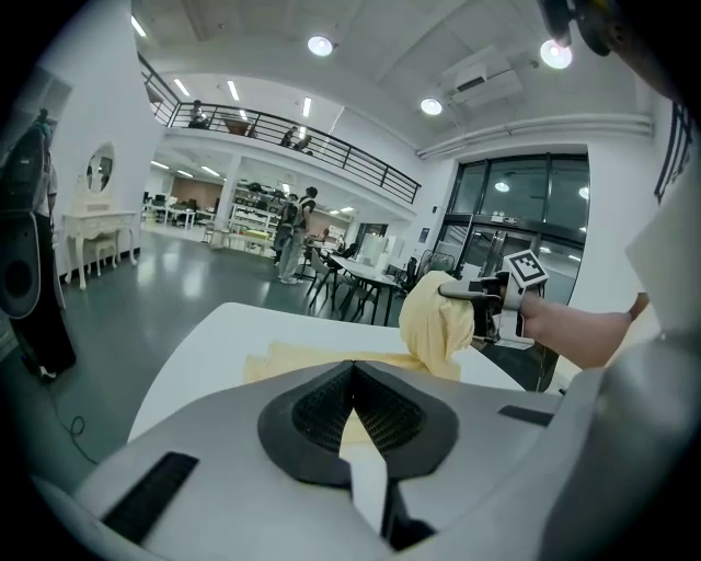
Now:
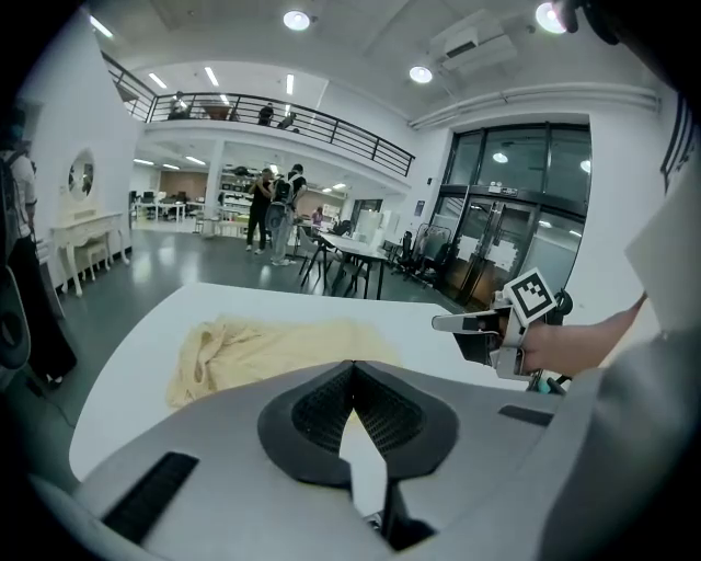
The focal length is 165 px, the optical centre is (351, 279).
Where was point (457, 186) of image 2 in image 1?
[461, 215]
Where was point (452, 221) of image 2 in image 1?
[456, 249]
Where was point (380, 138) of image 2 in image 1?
[389, 166]
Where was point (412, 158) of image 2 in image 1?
[418, 186]
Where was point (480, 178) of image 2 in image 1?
[483, 207]
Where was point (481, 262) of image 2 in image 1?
hidden
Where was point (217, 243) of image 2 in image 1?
[225, 255]
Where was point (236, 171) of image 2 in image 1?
[250, 187]
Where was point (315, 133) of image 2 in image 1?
[328, 157]
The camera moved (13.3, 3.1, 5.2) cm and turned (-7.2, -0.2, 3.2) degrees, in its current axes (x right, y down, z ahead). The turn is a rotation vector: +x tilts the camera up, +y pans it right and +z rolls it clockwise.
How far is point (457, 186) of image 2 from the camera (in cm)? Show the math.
Match in image 1: (461, 215)
Lens distortion: too large to triangulate
Depth by eye ≈ 352.0 cm
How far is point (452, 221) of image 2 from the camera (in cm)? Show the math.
Match in image 1: (456, 249)
Lens distortion: too large to triangulate
Depth by eye ≈ 368.1 cm
